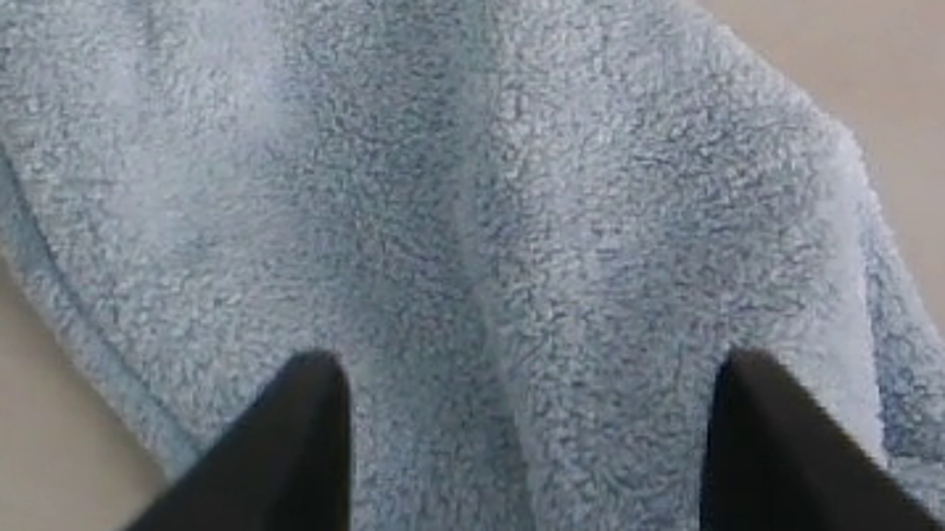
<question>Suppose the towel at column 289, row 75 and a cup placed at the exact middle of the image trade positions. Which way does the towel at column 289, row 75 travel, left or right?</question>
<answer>right</answer>
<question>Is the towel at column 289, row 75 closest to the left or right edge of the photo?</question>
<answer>left</answer>
